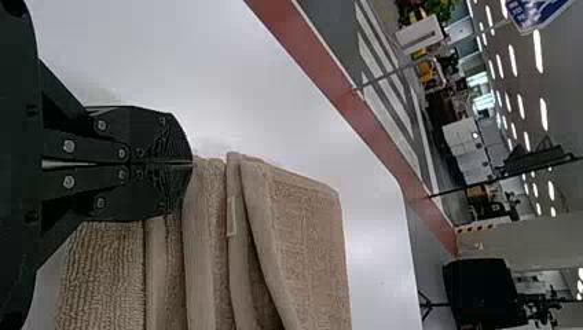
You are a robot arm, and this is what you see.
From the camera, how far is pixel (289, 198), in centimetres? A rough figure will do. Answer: 26cm
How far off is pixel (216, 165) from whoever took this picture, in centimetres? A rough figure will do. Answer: 22cm
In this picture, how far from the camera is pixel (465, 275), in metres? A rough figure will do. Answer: 3.97m
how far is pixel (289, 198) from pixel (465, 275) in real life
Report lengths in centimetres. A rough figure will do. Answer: 463cm
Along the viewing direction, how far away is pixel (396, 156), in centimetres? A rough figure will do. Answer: 420cm
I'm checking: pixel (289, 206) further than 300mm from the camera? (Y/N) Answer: N
